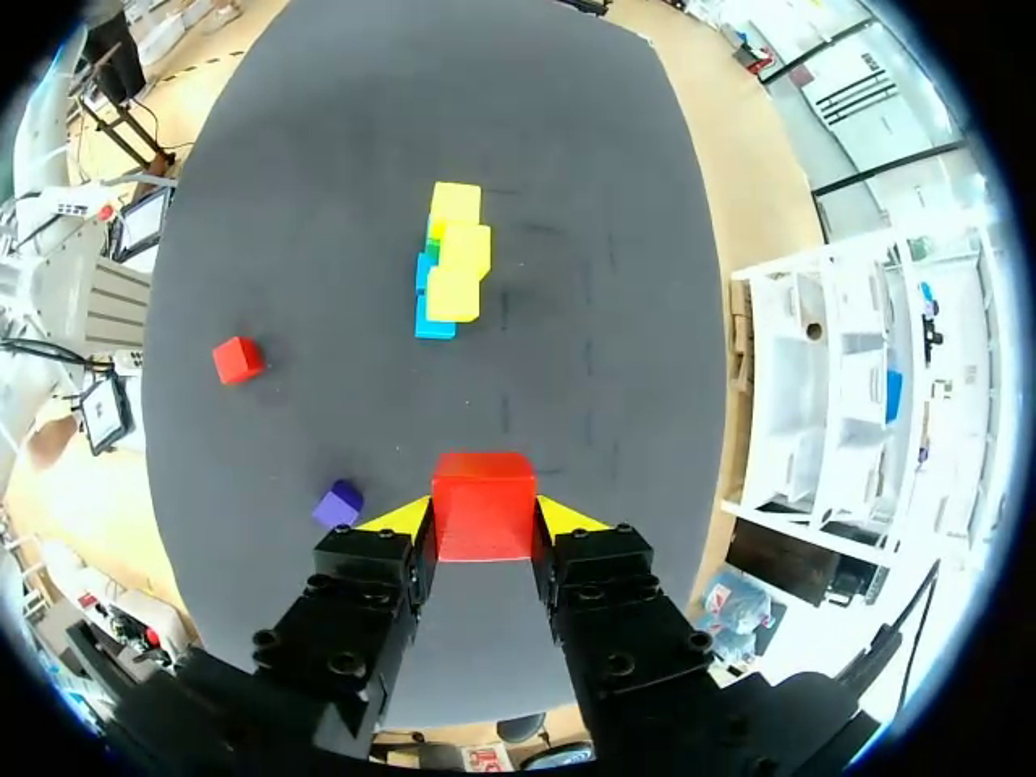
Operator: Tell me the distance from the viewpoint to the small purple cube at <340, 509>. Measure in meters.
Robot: 0.237 m
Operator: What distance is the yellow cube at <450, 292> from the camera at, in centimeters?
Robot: 20.1 cm
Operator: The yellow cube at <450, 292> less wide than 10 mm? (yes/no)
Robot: no
